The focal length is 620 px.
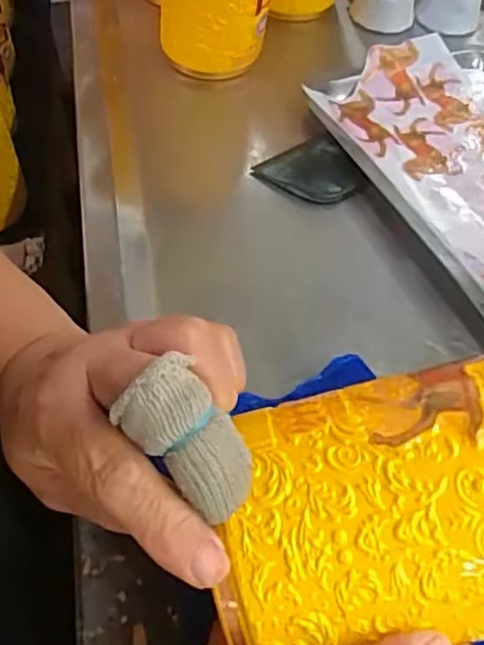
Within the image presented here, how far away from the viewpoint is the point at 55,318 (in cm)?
29.2

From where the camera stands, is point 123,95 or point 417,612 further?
point 123,95

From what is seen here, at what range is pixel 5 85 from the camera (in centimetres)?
62.4

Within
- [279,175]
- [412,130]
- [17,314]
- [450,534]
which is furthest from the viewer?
[412,130]

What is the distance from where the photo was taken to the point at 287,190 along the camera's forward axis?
446 millimetres

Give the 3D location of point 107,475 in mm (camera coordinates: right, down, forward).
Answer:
(-42, 46, 196)

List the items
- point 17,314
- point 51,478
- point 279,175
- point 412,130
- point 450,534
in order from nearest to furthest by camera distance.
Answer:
point 450,534 → point 51,478 → point 17,314 → point 279,175 → point 412,130

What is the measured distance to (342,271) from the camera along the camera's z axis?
31.73 inches

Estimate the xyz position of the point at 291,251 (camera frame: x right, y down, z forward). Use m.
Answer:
(0.063, -0.096, 0.813)

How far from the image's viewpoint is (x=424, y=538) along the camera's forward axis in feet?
0.681

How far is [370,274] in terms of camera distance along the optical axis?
2.612 ft

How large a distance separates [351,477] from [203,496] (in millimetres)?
49

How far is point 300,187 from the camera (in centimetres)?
44.0

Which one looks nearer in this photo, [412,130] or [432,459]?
[432,459]

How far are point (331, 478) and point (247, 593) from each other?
0.143ft

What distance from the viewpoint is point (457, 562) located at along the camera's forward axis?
208 millimetres

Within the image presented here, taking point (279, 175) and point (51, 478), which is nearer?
point (51, 478)

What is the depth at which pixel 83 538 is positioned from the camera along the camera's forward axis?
29.6 cm

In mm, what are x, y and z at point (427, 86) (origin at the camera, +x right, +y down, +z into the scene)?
(156, -202, 519)

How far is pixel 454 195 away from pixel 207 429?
336 mm

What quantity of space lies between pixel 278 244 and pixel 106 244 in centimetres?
29.5

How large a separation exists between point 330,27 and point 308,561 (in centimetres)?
50.5

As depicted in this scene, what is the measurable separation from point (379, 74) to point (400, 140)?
7.0cm
